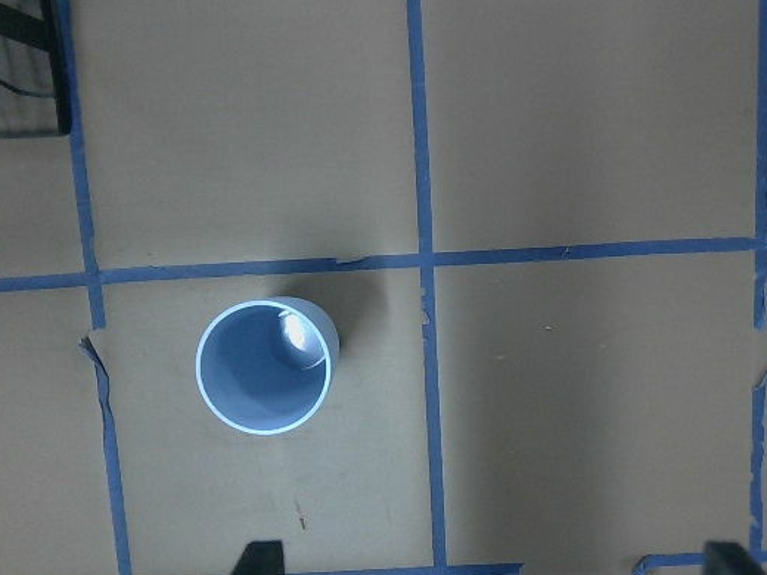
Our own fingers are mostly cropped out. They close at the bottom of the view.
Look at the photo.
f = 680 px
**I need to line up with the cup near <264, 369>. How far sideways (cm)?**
Left by 13.5 cm

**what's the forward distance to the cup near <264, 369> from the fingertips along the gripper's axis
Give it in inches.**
Roughly 12.7 in

